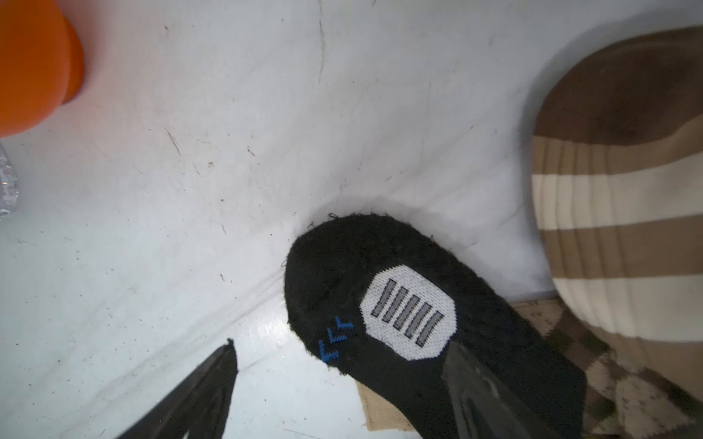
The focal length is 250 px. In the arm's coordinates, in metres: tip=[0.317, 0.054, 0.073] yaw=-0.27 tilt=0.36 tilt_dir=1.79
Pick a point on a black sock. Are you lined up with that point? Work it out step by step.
Black sock: pixel (400, 303)
Spot straight below the gripper: (356, 306)
Gap right in the picture ≈ 0.024 m
Gap up in the picture ≈ 0.001 m
Picture right, in the arm's axes = (cos(yaw), sin(yaw)) = (cos(-0.27), sin(-0.27)) = (0.964, -0.267)
Picture up, in the arm's axes = (-sin(yaw), cos(yaw)) = (0.267, 0.964)
Move = gap right * picture right + gap up * picture up = 0.024 * (0.964, -0.267) + 0.001 * (0.267, 0.964) = (0.023, -0.005) m
New position = tip + move = (0.317, 0.054) + (0.023, -0.005) = (0.340, 0.049) m
Length of the move = sqrt(0.023^2 + (-0.005)^2) = 0.024 m
Lined up (within 0.02 m)? 0.024 >= 0.02, so no
